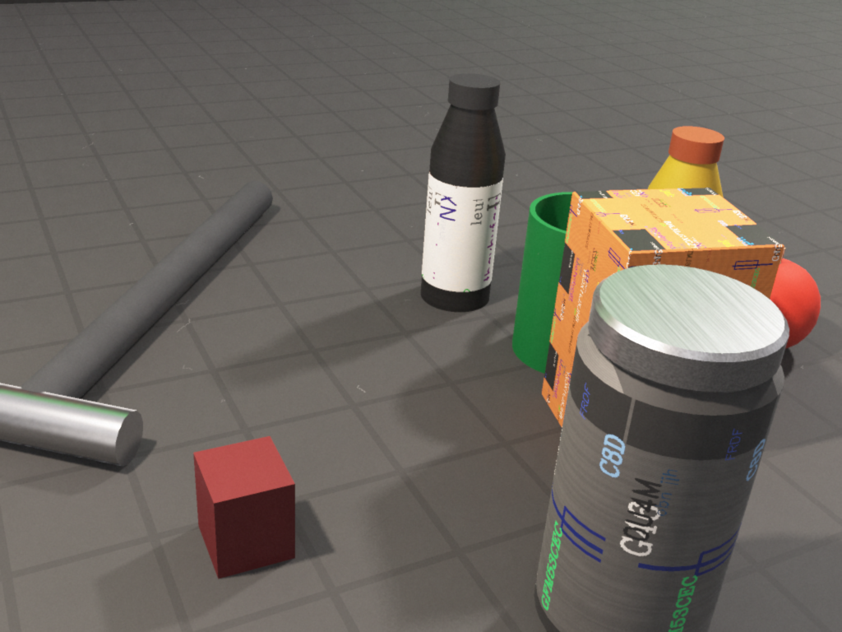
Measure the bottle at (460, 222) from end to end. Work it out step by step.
True size ~ 14.8 cm
Edges: (451, 311), (476, 74)
Apparent size = sqrt((476 - 451)**2 + (311 - 74)**2) = 238 px
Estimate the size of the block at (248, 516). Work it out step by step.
True size ~ 5.3 cm
Edges: (233, 443), (260, 567)
Apparent size = sqrt((260 - 233)**2 + (567 - 443)**2) = 127 px
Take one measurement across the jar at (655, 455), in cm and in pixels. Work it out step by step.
True size ~ 6.8 cm
Edges: (560, 439), (757, 472)
Apparent size = sqrt((757 - 560)**2 + (472 - 439)**2) = 200 px
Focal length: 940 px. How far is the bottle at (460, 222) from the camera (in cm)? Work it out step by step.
Depth = focal length * true size / apparent size = 940 * 14.8 / 238 = 58.5 cm
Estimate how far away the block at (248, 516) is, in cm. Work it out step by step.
Depth = focal length * true size / apparent size = 940 * 5.3 / 127 = 39.2 cm
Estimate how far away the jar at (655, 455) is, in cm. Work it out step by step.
Depth = focal length * true size / apparent size = 940 * 6.8 / 200 = 32.0 cm
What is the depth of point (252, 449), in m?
0.402
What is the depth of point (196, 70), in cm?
104.5
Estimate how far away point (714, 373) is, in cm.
29.0
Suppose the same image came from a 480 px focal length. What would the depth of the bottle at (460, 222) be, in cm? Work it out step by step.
Depth = focal length * true size / apparent size = 480 * 14.8 / 238 = 29.8 cm
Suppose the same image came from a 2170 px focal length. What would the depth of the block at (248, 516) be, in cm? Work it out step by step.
Depth = focal length * true size / apparent size = 2170 * 5.3 / 127 = 90.6 cm
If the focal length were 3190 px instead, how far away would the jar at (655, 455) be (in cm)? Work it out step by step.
Depth = focal length * true size / apparent size = 3190 * 6.8 / 200 = 108.5 cm
